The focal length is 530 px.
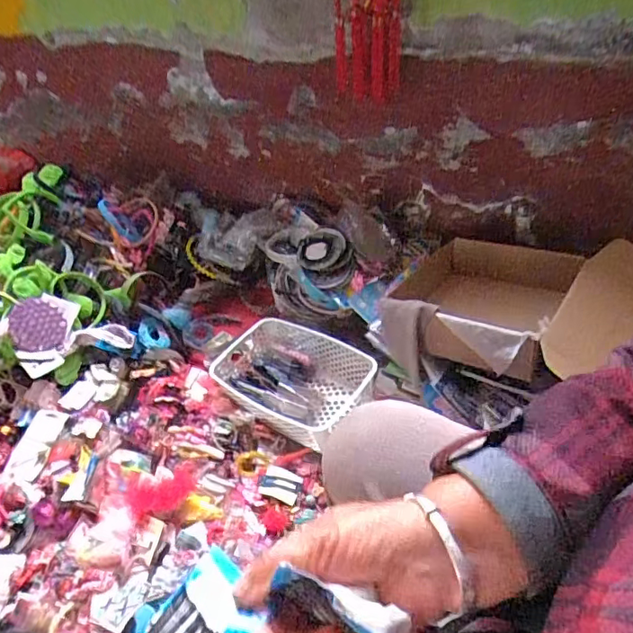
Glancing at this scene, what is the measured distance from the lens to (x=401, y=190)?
134.7cm

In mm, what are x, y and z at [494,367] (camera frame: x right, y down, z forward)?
(279, 80, 831)

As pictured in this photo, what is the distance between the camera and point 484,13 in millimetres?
1088

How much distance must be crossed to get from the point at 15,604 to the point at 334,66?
125.4 cm

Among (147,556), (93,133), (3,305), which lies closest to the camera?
(147,556)

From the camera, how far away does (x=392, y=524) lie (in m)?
0.292

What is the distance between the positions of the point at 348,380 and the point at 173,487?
0.395 metres

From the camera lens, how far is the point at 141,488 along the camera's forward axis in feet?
2.716

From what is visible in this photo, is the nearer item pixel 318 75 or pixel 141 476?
pixel 141 476

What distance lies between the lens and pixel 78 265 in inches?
48.52

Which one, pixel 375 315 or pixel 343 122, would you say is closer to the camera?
pixel 375 315

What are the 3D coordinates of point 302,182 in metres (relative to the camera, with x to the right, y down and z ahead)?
(-0.037, -0.358, 1.416)

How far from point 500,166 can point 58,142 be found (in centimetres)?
136.4

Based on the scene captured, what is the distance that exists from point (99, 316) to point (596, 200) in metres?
1.150

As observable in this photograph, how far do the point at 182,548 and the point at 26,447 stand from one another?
37.3cm

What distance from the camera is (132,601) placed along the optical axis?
2.331 feet

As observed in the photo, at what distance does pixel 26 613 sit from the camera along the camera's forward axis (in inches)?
30.68

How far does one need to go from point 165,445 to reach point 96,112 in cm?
111.4

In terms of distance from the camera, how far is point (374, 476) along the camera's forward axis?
44.0 cm

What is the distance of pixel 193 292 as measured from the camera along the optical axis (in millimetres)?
1287

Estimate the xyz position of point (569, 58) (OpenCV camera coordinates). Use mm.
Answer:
(500, -509, 1045)

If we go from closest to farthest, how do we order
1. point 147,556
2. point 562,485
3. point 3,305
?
1. point 562,485
2. point 147,556
3. point 3,305

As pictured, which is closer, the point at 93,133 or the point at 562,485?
the point at 562,485
